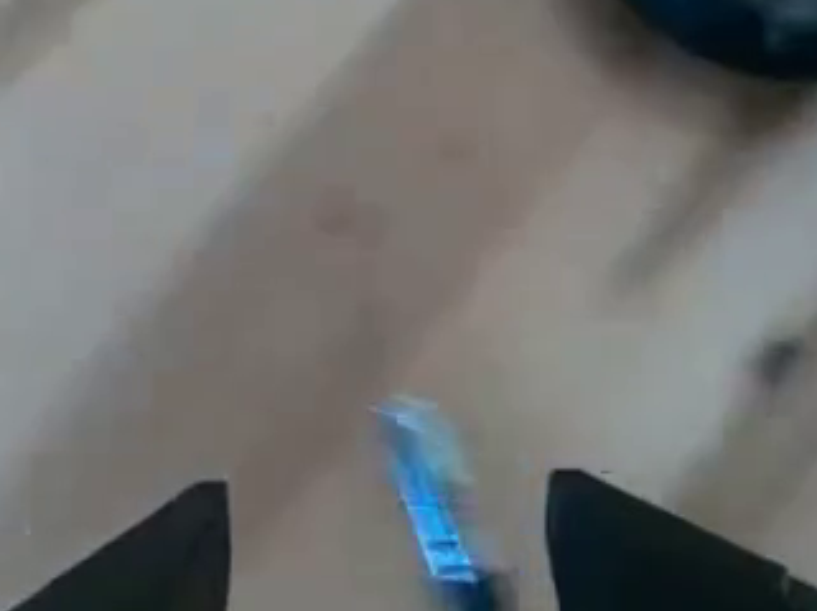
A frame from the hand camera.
Operator: Lateral shift needed to align the end effector with the black computer mouse (cm)? Round it. Don't use digits.
Robot: six centimetres right
Operator: How should the TCP move vertically in its camera image, up or down, to point straight at the black computer mouse?
Robot: up
